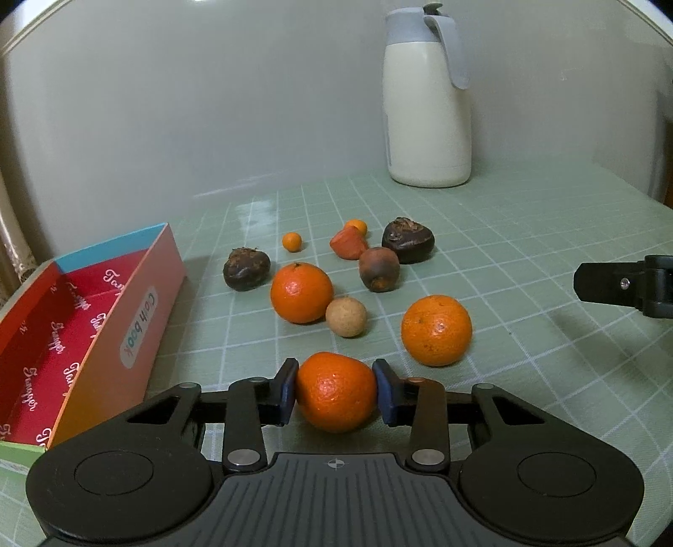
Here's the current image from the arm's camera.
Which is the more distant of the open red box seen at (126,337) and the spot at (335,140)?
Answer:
spot at (335,140)
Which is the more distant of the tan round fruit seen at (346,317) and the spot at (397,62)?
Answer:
spot at (397,62)
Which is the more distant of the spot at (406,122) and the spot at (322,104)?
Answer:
spot at (322,104)
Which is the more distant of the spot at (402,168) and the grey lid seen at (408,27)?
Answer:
spot at (402,168)
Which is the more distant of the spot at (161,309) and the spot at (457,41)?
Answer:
spot at (457,41)
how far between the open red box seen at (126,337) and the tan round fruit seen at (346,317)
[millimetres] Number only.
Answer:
137
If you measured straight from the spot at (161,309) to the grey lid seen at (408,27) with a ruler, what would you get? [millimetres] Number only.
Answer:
424
